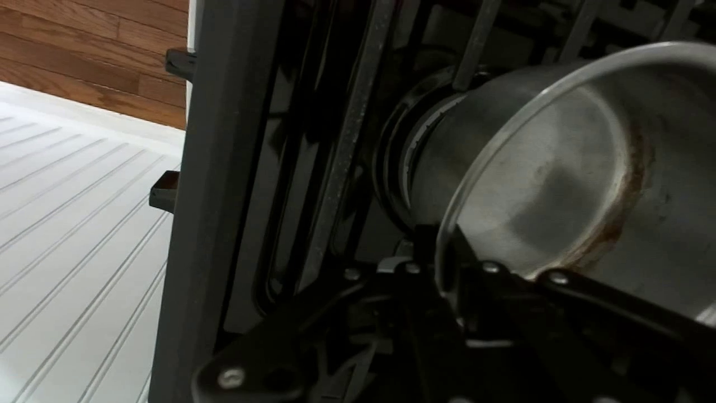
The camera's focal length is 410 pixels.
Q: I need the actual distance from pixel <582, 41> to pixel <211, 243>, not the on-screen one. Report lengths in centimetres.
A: 22.2 centimetres
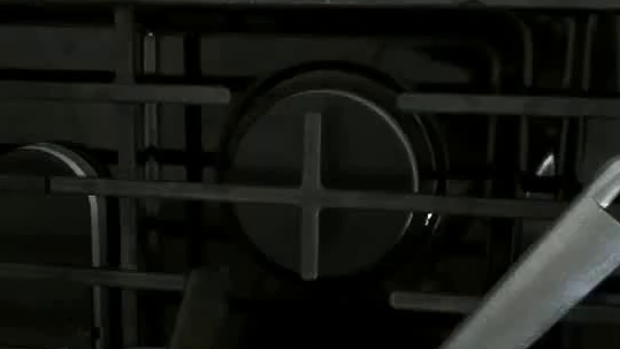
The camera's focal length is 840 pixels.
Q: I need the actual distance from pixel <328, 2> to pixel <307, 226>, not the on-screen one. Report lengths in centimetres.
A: 11.3 centimetres
